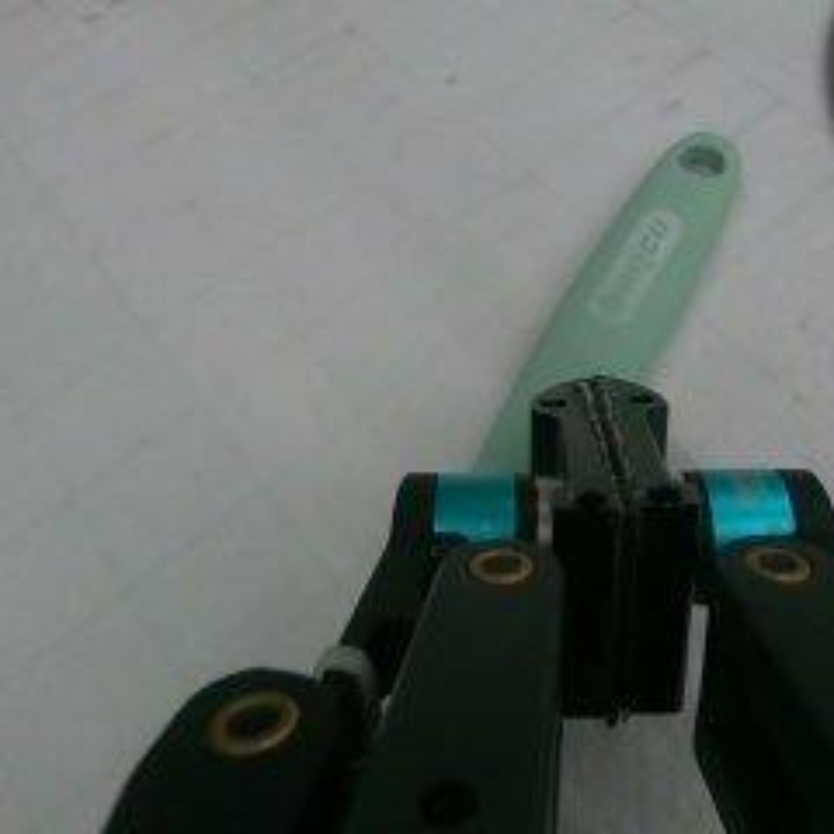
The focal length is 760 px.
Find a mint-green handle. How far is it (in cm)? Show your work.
Pixel: (634, 286)
Endpoints: (571, 286), (661, 339)
Span in pixels = √((661 − 571)² + (339 − 286)²) = 104 px
Real span ≈ 1.7 cm
Distance = focal length × real span / span in pixels = 760 × 1.7 / 104 = 12.4 cm
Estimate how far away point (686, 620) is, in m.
0.077
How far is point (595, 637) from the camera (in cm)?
7.7
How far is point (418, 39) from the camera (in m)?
0.157
